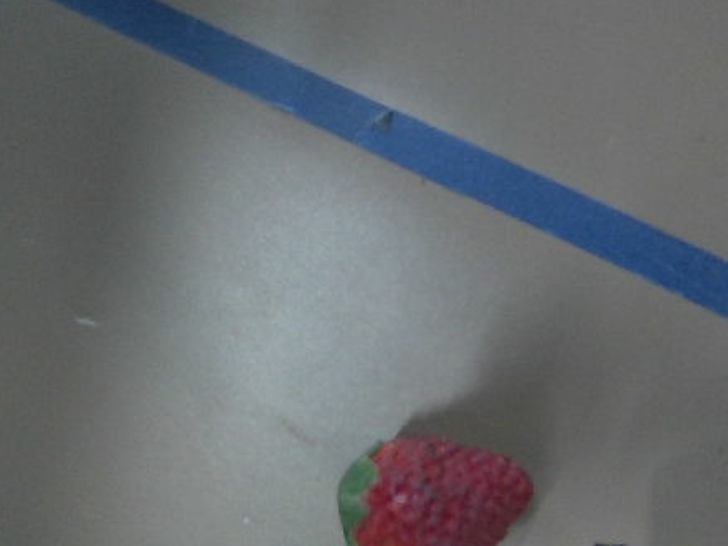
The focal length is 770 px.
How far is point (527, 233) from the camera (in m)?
0.15
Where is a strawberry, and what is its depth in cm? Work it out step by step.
Location: (430, 503)
Endpoints: (339, 497), (507, 528)
Apparent span = sqrt((507 - 339)^2 + (528 - 497)^2) = 171 px
Physical span ≈ 3.5 cm
Depth = focal length * physical span / apparent span = 770 * 3.5 / 171 = 15.8 cm
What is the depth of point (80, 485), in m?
0.20
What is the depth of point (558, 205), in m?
0.15
